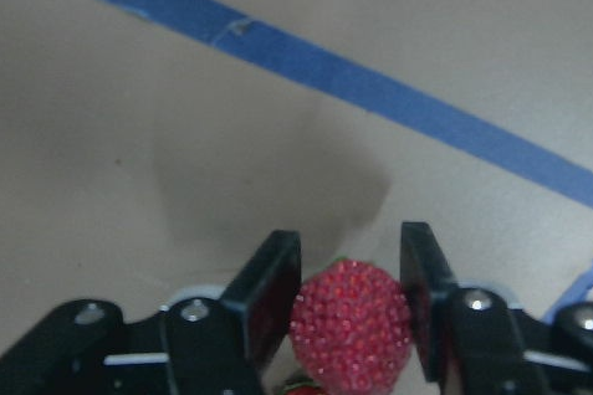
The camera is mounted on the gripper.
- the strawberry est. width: 2.9 cm
